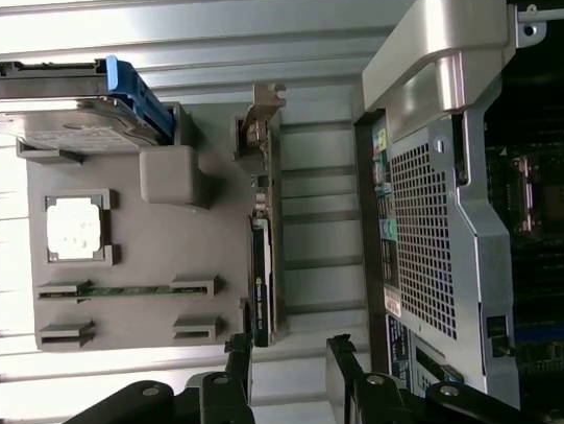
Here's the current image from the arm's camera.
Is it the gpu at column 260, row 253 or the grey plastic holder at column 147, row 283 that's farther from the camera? grey plastic holder
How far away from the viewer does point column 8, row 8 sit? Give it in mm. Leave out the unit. 355
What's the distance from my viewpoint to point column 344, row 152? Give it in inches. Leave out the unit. 14.3
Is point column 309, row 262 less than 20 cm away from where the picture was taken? No
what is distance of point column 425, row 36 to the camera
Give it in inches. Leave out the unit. 8.1
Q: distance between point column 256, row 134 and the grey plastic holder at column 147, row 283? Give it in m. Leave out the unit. 0.165
